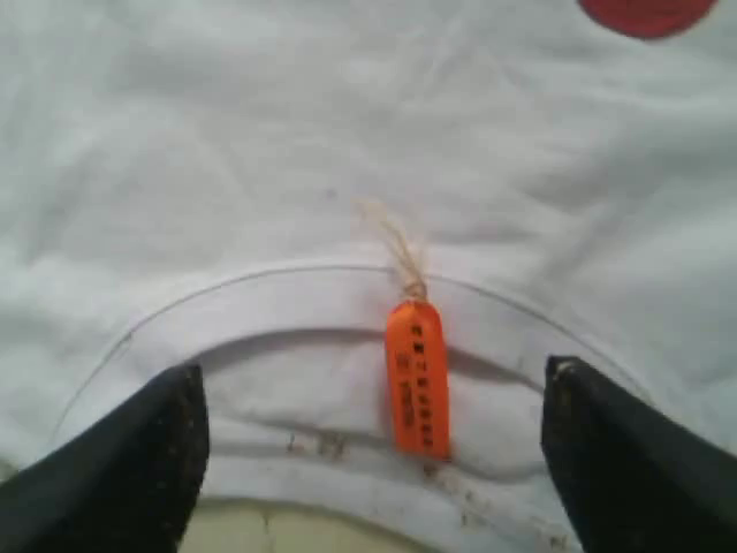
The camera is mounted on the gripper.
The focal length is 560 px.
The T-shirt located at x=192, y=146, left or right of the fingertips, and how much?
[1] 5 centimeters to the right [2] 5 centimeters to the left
[2]
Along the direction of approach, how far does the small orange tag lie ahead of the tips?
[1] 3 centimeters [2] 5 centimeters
[1]
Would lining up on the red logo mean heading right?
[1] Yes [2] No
[1]
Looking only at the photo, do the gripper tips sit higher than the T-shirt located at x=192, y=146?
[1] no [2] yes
[1]
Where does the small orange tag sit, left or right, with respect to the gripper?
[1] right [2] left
[1]
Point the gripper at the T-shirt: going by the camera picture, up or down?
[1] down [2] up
[2]
